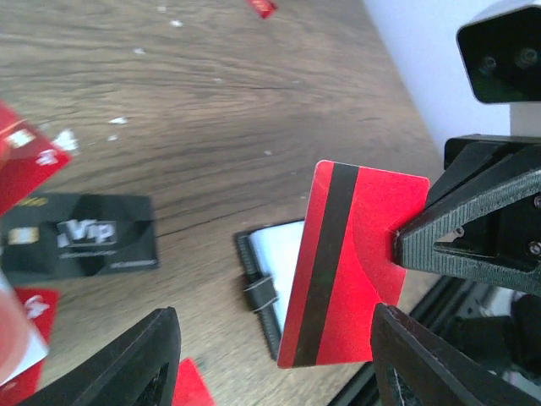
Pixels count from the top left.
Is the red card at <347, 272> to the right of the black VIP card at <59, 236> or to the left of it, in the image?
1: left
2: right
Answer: 2: right
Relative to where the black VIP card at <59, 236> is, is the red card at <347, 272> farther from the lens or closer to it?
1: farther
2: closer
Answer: 2: closer
